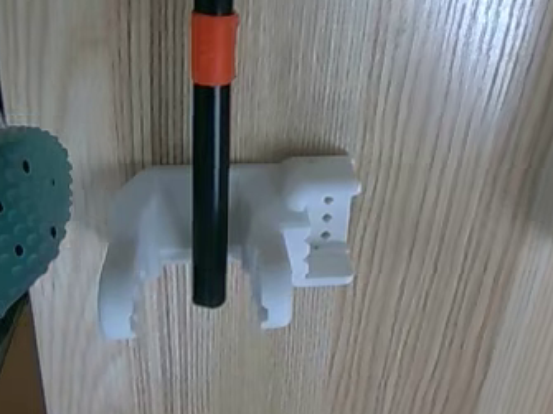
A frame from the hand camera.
The white cradle near column 314, row 225 lies at a distance from point column 484, row 401 of about 6.3 inches.
Point column 345, row 390 lies at a distance from point column 306, row 366 of about 1.0 inches.
Point column 459, row 55 lies at a distance from point column 525, row 53 of about 1.0 inches.
Point column 55, row 126 lies at a distance from point column 532, row 210 of about 7.4 inches.
With point column 55, row 126 set to zero depth, point column 484, row 401 sits at 4.0 inches.
When the white cradle near column 314, row 225 and point column 306, row 366 are compared by distance to the camera, the closer is the white cradle near column 314, row 225.
The depth at point column 532, row 210 is 10.5 inches.
Seen from the camera, point column 459, row 55 lies at a depth of 8.8 inches.
